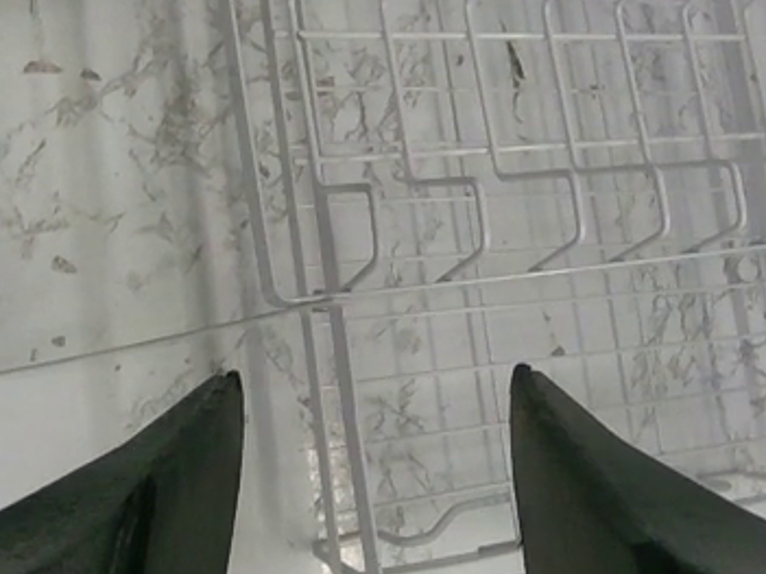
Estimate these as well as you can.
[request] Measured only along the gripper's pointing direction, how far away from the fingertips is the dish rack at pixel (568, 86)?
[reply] 31.5 cm
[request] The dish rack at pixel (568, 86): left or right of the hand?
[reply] Right
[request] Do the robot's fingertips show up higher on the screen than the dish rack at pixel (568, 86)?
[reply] No
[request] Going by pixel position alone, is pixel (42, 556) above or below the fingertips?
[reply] Below
